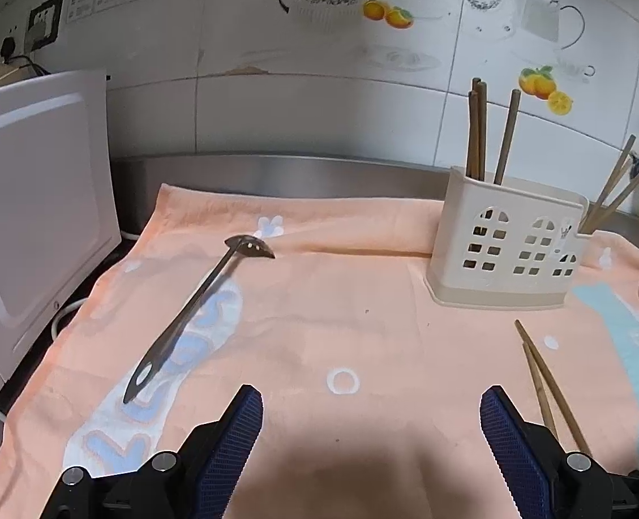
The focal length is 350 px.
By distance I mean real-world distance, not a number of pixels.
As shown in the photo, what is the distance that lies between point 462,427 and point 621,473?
0.509ft

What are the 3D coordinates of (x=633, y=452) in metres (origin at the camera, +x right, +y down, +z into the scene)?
(0.270, 0.163, 0.174)

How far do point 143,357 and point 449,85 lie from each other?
18.38 inches

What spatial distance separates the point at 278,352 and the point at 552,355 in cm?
27.7

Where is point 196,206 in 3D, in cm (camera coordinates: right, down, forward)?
(-16.8, -7.3, 45.0)

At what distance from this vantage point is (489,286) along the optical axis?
350 millimetres

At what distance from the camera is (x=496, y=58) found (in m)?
0.373

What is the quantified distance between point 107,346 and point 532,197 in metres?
0.432

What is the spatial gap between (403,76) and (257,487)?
46.0 centimetres

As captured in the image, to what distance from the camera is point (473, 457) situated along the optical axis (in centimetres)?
19.8

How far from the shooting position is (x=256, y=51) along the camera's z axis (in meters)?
0.390

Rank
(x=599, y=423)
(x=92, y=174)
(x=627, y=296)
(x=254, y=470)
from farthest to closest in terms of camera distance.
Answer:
1. (x=627, y=296)
2. (x=92, y=174)
3. (x=599, y=423)
4. (x=254, y=470)

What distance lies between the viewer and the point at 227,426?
87 millimetres

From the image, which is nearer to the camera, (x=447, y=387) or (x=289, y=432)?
(x=289, y=432)

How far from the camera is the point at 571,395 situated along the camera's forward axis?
0.794ft

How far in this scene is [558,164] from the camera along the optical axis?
0.434 m

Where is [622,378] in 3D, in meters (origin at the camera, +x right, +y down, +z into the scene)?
(0.326, 0.122, 0.255)

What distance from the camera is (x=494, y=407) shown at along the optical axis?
0.304ft

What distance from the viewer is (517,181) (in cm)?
35.8

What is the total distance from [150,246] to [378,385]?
0.349m

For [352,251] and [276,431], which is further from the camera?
[352,251]

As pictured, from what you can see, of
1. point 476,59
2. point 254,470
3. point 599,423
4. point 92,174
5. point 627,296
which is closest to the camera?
point 254,470

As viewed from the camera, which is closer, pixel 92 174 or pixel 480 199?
pixel 480 199
